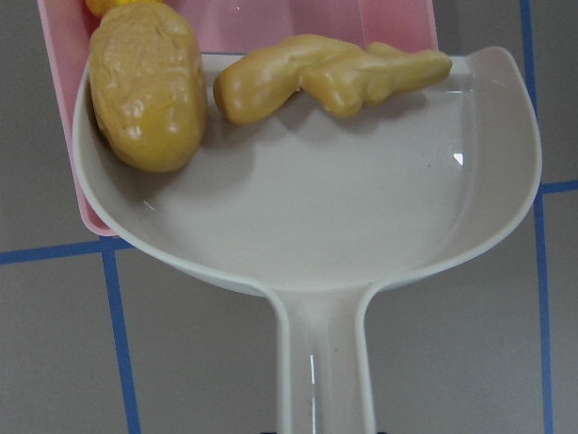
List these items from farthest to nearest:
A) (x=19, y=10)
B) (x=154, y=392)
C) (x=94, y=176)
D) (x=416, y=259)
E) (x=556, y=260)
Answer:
(x=556, y=260) > (x=154, y=392) > (x=19, y=10) > (x=416, y=259) > (x=94, y=176)

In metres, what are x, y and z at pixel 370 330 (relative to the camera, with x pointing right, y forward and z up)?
(0.078, 0.417, -0.109)

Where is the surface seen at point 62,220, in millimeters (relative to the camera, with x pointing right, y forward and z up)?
(-185, 359, -3)

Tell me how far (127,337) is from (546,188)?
42.0 centimetres

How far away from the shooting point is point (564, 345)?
1.492ft

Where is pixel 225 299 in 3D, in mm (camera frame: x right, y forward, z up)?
(-56, 388, -73)

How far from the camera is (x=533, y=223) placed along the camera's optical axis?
1.425 feet

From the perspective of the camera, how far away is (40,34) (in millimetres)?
342

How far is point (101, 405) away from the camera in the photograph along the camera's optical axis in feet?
1.250

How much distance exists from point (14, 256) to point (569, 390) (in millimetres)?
556

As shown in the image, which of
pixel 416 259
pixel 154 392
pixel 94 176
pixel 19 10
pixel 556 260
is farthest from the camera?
pixel 556 260

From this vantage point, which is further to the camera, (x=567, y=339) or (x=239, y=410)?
(x=567, y=339)

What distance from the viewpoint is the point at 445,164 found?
0.237 meters

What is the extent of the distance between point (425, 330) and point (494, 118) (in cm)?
25.0

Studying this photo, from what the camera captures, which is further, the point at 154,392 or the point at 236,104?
the point at 154,392

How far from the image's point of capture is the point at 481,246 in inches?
7.09

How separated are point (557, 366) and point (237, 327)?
34.1cm

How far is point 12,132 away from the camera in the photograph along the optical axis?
0.346 metres

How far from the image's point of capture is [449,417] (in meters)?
0.442

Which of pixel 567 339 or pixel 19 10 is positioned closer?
pixel 19 10

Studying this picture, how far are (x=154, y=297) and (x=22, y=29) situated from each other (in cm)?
23.6

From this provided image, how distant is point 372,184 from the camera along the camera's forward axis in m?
0.230

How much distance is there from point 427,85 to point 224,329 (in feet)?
0.872
